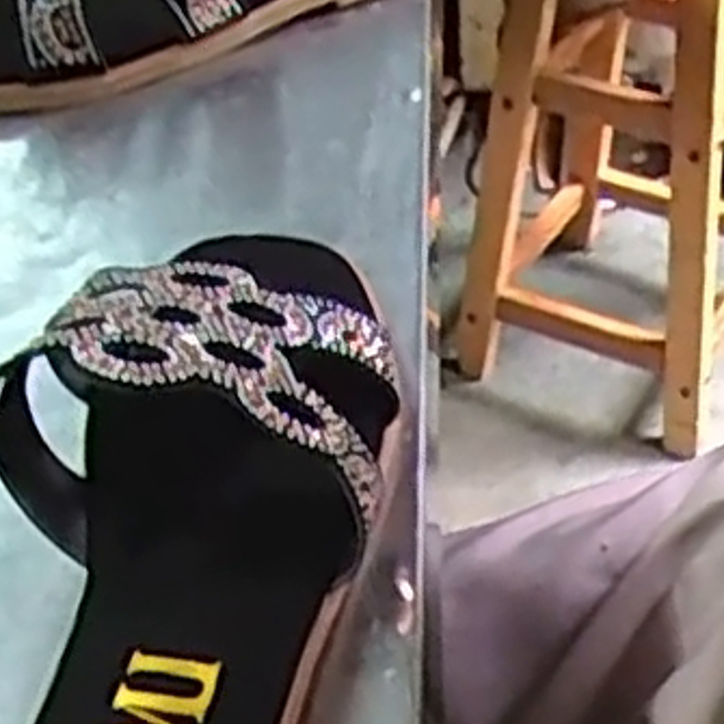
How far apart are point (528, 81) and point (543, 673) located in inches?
33.00

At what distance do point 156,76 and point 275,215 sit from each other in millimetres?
95

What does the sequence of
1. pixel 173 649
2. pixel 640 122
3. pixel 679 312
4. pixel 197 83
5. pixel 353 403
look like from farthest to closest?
pixel 640 122, pixel 679 312, pixel 197 83, pixel 353 403, pixel 173 649

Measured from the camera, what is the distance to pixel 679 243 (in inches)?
47.70

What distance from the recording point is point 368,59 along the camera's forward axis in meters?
0.526

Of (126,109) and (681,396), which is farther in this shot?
(681,396)

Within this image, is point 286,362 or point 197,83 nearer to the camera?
point 286,362

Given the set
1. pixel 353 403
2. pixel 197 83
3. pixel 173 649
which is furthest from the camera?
pixel 197 83

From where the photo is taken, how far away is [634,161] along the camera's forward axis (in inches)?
61.56

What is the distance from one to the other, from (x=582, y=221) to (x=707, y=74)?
44.2 centimetres

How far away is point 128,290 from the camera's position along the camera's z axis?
35.7cm

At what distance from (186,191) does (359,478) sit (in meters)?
0.175

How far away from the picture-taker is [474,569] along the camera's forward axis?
50.1 centimetres

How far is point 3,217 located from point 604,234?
128.2 cm

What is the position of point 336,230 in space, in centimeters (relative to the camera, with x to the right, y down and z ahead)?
(-0.8, -4.2, 44.4)

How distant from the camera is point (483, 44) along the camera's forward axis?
1637 mm

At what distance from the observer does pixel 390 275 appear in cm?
42.6

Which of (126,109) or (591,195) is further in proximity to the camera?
(591,195)

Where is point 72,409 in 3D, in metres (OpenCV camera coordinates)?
(-0.080, 0.013, 0.386)

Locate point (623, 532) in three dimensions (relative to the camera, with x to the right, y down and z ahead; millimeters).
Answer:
(94, 62, 485)

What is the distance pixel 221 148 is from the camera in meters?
0.489

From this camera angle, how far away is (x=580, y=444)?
1.425 m

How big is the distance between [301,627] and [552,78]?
1022 mm
